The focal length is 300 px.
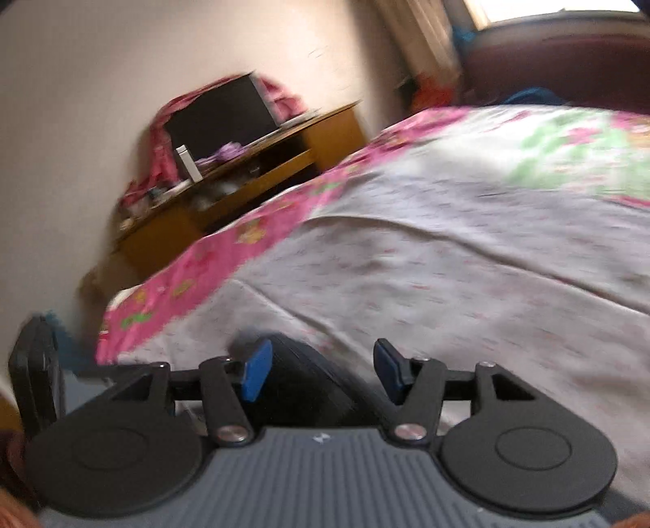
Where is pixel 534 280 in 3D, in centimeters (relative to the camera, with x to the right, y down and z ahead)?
(21.3, 0.5, 25.0)

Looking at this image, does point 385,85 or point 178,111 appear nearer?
point 178,111

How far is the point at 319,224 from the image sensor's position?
0.53 metres

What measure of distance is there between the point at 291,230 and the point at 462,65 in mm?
2004

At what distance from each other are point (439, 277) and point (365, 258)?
10.8cm

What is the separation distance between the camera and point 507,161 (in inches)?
18.09

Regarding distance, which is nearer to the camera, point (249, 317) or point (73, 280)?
point (249, 317)

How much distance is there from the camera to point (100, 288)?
1.38m

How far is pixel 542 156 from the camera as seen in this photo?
426mm

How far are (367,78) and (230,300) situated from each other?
2.16 m

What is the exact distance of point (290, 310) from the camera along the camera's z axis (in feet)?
1.23

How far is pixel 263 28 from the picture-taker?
1.49 metres

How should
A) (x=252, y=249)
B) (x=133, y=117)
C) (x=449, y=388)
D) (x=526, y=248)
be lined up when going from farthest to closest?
(x=133, y=117), (x=252, y=249), (x=526, y=248), (x=449, y=388)

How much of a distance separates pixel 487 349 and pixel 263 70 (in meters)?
2.00

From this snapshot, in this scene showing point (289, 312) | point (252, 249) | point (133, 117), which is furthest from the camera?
point (133, 117)

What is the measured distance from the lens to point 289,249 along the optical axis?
51.6cm

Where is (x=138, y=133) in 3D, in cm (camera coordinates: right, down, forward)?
(-104.8, -81.4, 135.5)

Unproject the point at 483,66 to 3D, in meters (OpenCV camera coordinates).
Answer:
(1.082, -1.404, 1.447)

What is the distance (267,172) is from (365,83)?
122.0cm

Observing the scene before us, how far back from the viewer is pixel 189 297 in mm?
588

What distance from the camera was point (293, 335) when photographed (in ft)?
1.08

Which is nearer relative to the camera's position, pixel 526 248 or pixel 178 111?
pixel 526 248

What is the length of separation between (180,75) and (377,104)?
56.10 inches
